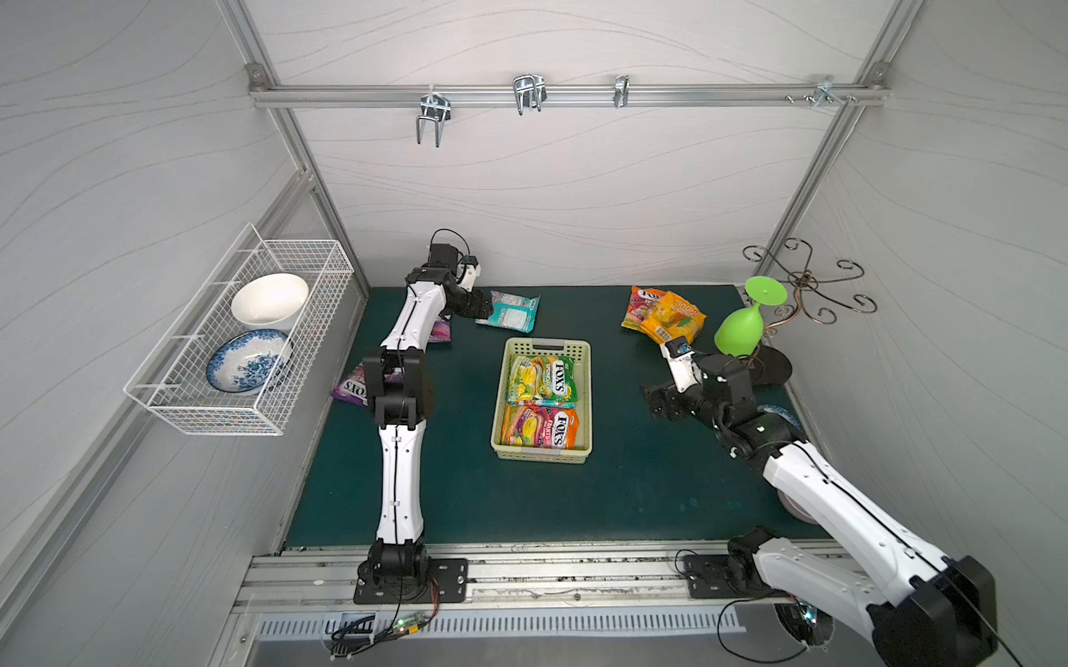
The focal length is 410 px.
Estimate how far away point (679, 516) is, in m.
0.835
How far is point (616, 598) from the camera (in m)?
0.737
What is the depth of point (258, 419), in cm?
56.2
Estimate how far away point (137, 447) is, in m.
0.532
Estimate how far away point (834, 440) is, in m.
0.948
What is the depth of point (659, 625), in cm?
71.2
